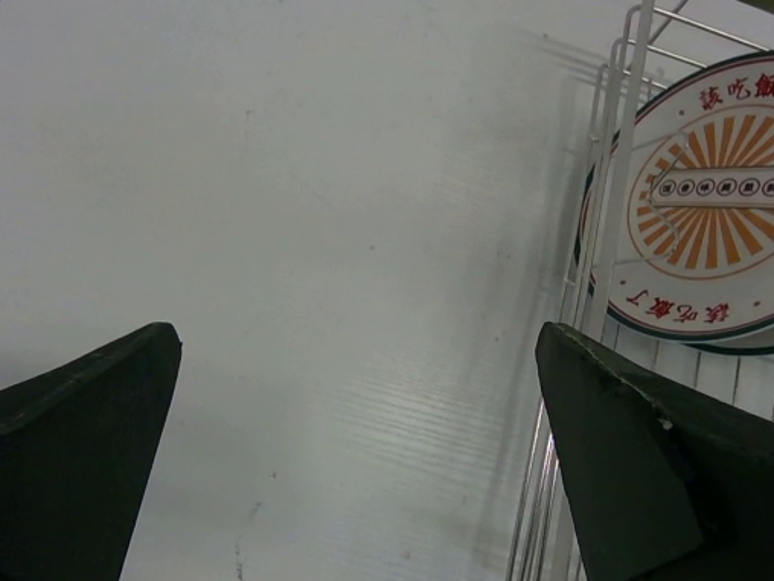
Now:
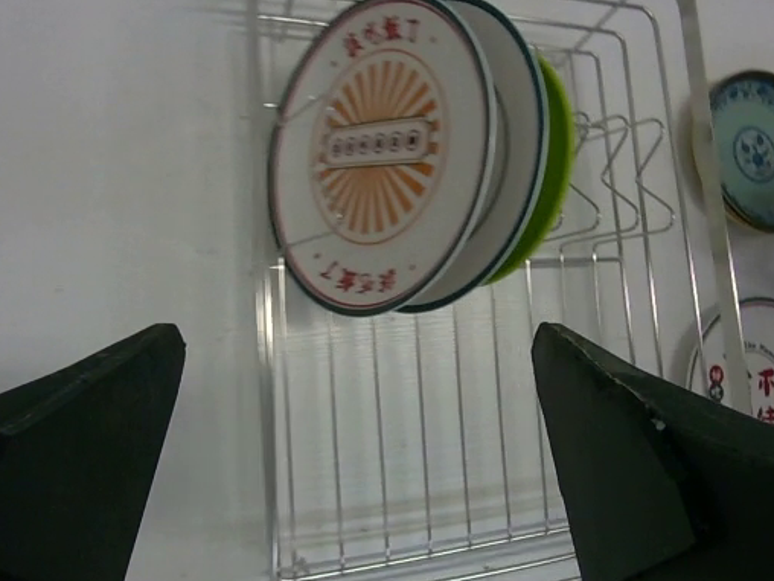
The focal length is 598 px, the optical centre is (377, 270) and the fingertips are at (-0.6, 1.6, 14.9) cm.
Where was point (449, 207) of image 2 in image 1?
out of view
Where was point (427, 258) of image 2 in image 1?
out of view
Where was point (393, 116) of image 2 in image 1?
[751, 164]
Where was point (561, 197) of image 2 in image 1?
out of view
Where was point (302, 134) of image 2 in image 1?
[626, 171]
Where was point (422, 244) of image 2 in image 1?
out of view
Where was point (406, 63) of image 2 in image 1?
out of view
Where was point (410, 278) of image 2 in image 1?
[752, 313]
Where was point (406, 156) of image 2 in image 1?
[761, 201]
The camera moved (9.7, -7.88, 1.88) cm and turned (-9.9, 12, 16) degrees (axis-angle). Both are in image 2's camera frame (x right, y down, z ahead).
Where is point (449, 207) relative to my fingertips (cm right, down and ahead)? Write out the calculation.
In image 1: out of view, so can't triangulate
Estimated depth ≈ 29.2 cm
Right of the camera = (x − centre x) × depth / focal length = (449 − 377) × 29.2 / 598 = 3.5 cm
Down from the camera = (y − centre y) × depth / focal length = (207 − 270) × 29.2 / 598 = -3.1 cm
Offset = (right, down, depth) − fingertips = (3.5, -3.1, 29.2) − (-0.6, 1.6, 14.9) = (4.1, -4.7, 14.3) cm
Between the fingers? no
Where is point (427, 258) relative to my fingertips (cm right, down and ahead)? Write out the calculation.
In image 1: out of view, so can't triangulate
Estimated depth ≈ 29.7 cm
Right of the camera = (x − centre x) × depth / focal length = (427 − 377) × 29.7 / 598 = 2.5 cm
Down from the camera = (y − centre y) × depth / focal length = (258 − 270) × 29.7 / 598 = -0.6 cm
Offset = (right, down, depth) − fingertips = (2.5, -0.6, 29.7) − (-0.6, 1.6, 14.9) = (3.1, -2.2, 14.8) cm
Between the fingers? no
